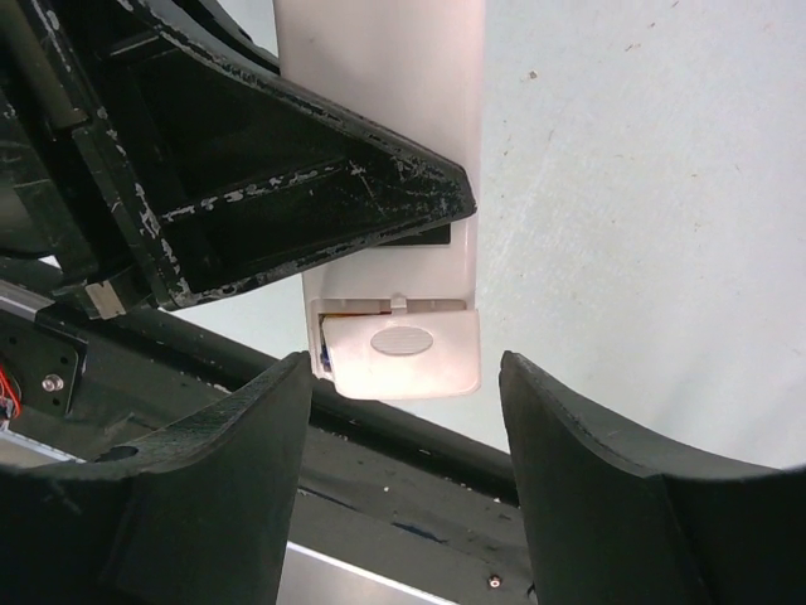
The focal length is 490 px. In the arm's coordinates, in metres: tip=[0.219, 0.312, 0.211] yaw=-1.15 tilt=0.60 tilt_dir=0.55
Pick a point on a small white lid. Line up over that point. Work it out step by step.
Small white lid: pixel (407, 356)
Going straight down, the gripper lands at: (407, 351)
Gap right in the picture ≈ -0.001 m
Gap up in the picture ≈ -0.002 m
Picture right, in the arm's axes = (cos(yaw), sin(yaw)) = (cos(-1.15), sin(-1.15)) = (0.408, -0.913)
Picture up, in the arm's axes = (-sin(yaw), cos(yaw)) = (0.913, 0.408)
Move = gap right * picture right + gap up * picture up = -0.001 * (0.408, -0.913) + (-0.002) * (0.913, 0.408) = (-0.002, 0.000) m
Target = tip + move = (0.219, 0.312) + (-0.002, 0.000) = (0.217, 0.312) m
Distance to move = sqrt((-0.002)^2 + 0.000^2) = 0.002 m
Lined up to begin with (within 0.02 m)? 0.002 < 0.02, so yes
